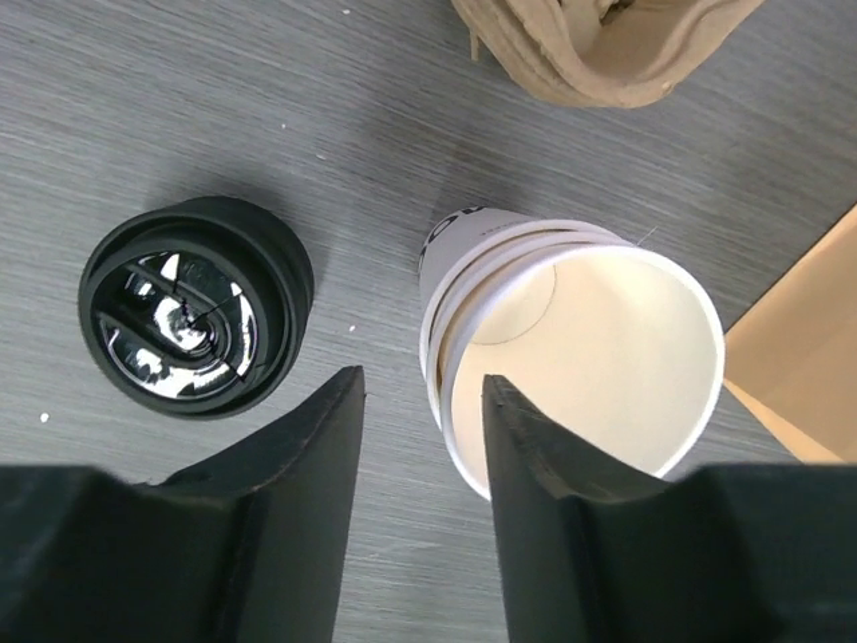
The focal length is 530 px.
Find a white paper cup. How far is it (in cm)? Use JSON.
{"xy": [599, 327], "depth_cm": 19.7}
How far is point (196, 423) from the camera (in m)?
0.30
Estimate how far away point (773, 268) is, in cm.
31.5
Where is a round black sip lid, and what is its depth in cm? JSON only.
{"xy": [194, 298], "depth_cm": 19.9}
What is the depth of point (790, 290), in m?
0.31
